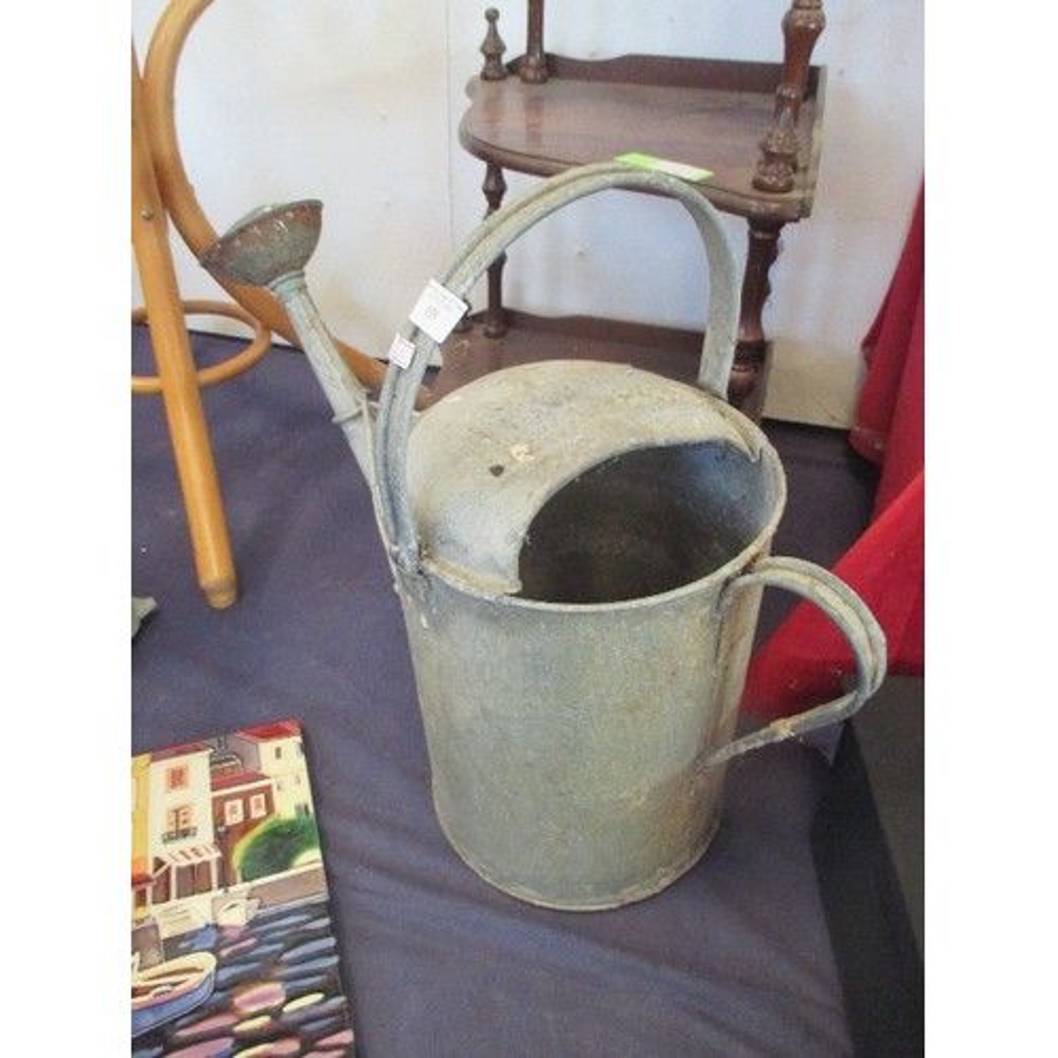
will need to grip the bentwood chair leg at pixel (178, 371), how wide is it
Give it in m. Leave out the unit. 0.03
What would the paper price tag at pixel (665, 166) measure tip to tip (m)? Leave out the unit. 0.07
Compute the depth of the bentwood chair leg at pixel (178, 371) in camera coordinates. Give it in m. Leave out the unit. 1.32
